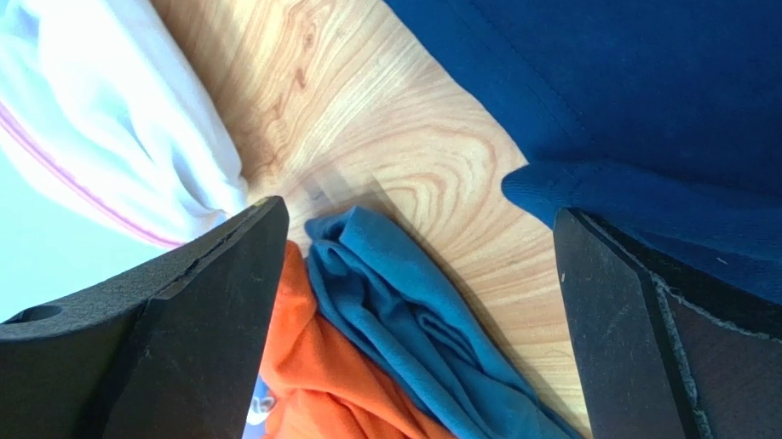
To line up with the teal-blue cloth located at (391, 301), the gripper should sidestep left.
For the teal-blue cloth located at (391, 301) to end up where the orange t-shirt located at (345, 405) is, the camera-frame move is 0.7 inches to the left, 1.5 inches down and 0.3 inches back.
